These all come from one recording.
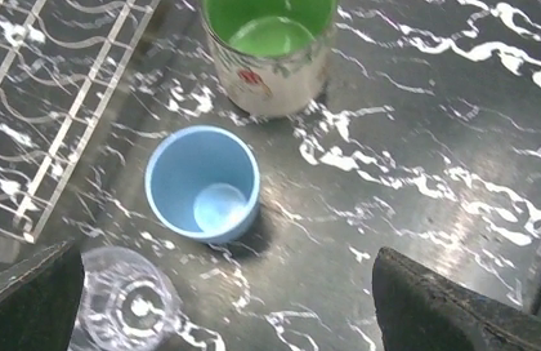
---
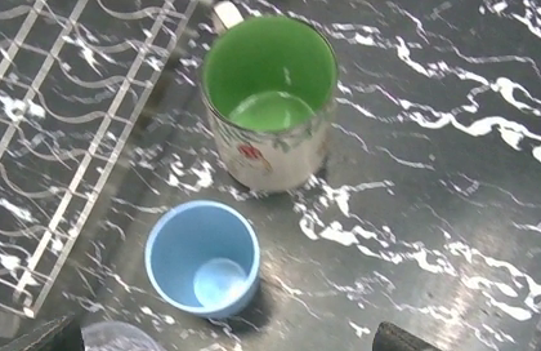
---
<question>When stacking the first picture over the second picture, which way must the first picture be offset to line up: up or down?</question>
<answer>down</answer>
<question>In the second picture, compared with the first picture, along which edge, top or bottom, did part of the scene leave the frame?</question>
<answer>bottom</answer>
